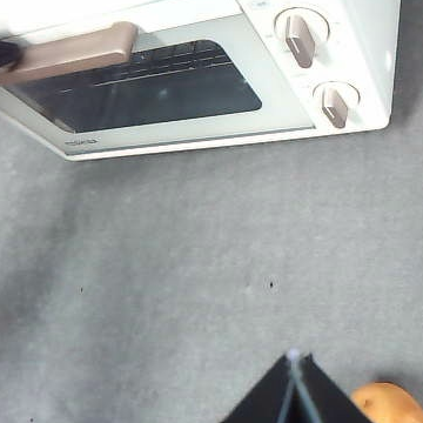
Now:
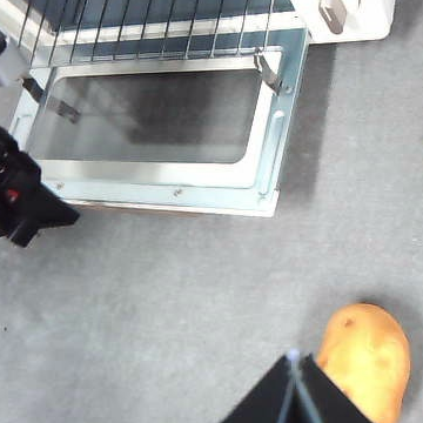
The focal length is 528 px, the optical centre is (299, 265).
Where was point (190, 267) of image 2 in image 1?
[210, 351]
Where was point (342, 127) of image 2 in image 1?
[350, 210]
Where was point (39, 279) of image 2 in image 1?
[64, 368]
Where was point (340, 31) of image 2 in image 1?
[342, 125]
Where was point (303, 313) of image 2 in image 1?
hidden
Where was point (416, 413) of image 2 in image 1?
out of view
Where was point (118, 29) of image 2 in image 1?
[138, 133]
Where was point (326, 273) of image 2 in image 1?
[342, 352]
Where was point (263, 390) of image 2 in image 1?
on the gripper
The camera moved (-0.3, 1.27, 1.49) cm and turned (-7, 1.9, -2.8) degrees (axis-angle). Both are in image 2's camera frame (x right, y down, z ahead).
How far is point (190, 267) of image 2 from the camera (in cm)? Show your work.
Match in image 1: (210, 351)
Lens distortion: small
Corrected for the turn = (210, 351) rotated by (7, -1.9, 2.8) degrees = (191, 281)
Shift in y = 281 - 267 = 14 px
Pixels from centre = 281 - 265 = 16 px
Depth = (focal length * move down - pixels from centre * move ahead) / shift = (528 * 1.27 - 16 * 1.49) / 14 = (670.56 - 23.84) / 14 = 646.72 / 14 = 46.2 cm
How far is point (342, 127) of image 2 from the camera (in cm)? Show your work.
Match in image 1: (350, 210)
Lens distortion: small
Corrected for the turn = (350, 210) rotated by (7, -1.9, 2.8) degrees = (337, 146)
Shift in y = 146 - 127 = 19 px
Pixels from centre = 146 - 265 = -119 px
Depth = (focal length * move down - pixels from centre * move ahead) / shift = (528 * 1.27 - (-119) * 1.49) / 19 = (670.56 - (-177.31)) / 19 = 847.87 / 19 = 44.6 cm
